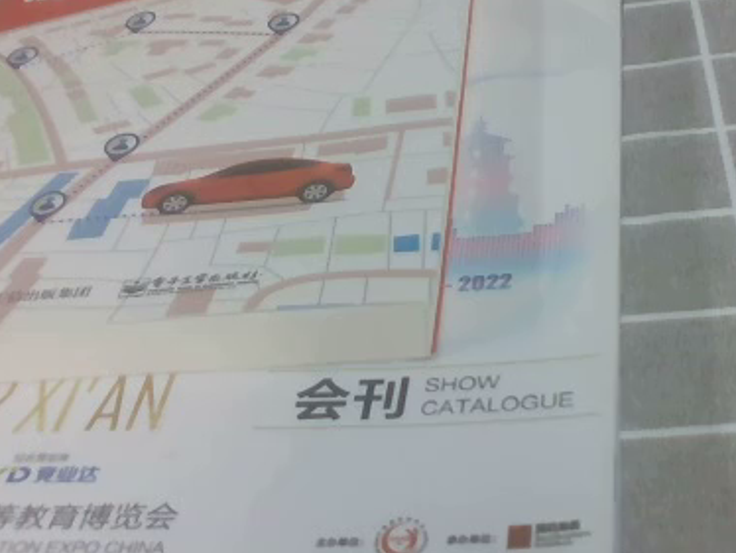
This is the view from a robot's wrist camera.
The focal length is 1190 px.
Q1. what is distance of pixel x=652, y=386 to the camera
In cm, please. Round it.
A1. It's about 28 cm away.

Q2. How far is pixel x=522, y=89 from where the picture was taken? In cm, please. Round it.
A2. 36 cm or so.

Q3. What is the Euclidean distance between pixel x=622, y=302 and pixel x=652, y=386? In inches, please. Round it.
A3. About 1 in.

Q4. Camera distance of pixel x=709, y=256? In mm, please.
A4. That's 309 mm.

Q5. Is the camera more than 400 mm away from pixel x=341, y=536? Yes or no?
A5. no

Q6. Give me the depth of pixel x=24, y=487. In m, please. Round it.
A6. Close to 0.27 m.

